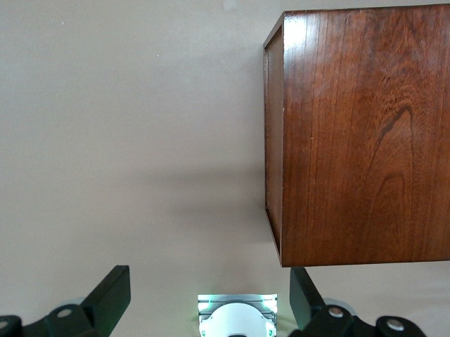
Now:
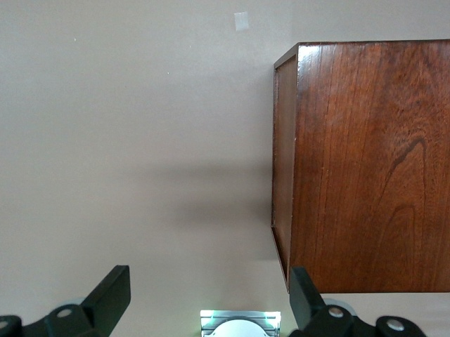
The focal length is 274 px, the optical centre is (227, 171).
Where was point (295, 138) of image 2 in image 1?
[283, 109]
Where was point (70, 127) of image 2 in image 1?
[61, 113]
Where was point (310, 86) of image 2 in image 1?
[296, 55]
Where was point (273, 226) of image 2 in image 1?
[267, 207]
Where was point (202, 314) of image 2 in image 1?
[199, 298]
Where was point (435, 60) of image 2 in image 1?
[420, 26]
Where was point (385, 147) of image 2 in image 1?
[373, 115]
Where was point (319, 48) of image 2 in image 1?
[304, 17]
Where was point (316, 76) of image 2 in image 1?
[302, 45]
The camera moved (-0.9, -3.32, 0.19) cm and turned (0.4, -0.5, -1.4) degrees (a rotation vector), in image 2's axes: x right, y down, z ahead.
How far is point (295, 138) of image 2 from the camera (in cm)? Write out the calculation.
Match in image 1: (283, 109)
Lens distortion: small
Corrected for the turn = (283, 109) rotated by (-0.4, 0.5, 1.4) degrees = (287, 112)
Parallax in y = 112 - 138 = -26 px
Pixels from centre = 112 - 171 = -59 px
Depth = (focal length * move down - pixels from centre * move ahead) / parallax = (274 * (-3.32) - (-59) * 0.19) / (-26) = (-909.68 - (-11.21)) / (-26) = -898.47 / (-26) = 34.6 cm
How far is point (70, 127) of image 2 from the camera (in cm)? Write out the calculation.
Match in image 1: (61, 113)
Lens distortion: small
Corrected for the turn = (61, 113) rotated by (-0.4, 0.5, 1.4) degrees = (66, 111)
Parallax in y = 111 - 127 = -16 px
Pixels from centre = 111 - 171 = -60 px
Depth = (focal length * move down - pixels from centre * move ahead) / parallax = (274 * (-3.32) - (-60) * 0.19) / (-16) = (-909.68 - (-11.4)) / (-16) = -898.28 / (-16) = 56.1 cm
